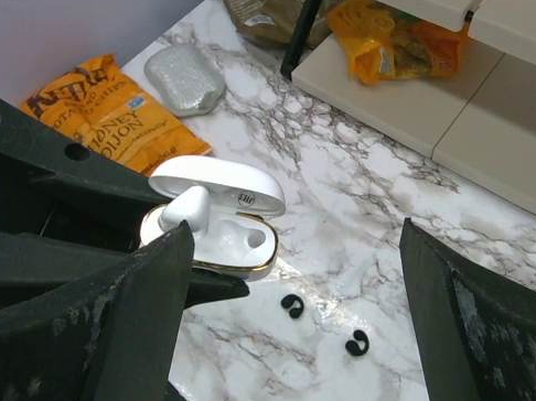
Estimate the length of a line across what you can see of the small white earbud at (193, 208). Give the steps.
Actual span ≈ 1.5 cm
Edge pixels: (167, 206), (210, 210)
Span in pixels = √((210 - 167)² + (210 - 206)²) = 43 px
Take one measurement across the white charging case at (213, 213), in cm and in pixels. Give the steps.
Actual span ≈ 4.2 cm
Edge pixels: (202, 268), (224, 161)
Span in pixels = √((224 - 202)² + (268 - 161)²) = 109 px
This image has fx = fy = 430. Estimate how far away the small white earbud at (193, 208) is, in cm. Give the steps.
Depth = focal length · actual span / span in pixels = 430 · 1.5 / 43 = 15.0 cm
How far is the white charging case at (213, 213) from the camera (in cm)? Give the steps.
Depth = focal length · actual span / span in pixels = 430 · 4.2 / 109 = 16.6 cm
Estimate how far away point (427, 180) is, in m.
0.543
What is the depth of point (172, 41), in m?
0.725
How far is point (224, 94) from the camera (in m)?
0.652
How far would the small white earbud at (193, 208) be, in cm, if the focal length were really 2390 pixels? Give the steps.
Depth = focal length · actual span / span in pixels = 2390 · 1.5 / 43 = 83.4 cm
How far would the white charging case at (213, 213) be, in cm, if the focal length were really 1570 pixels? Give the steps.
Depth = focal length · actual span / span in pixels = 1570 · 4.2 / 109 = 60.5 cm
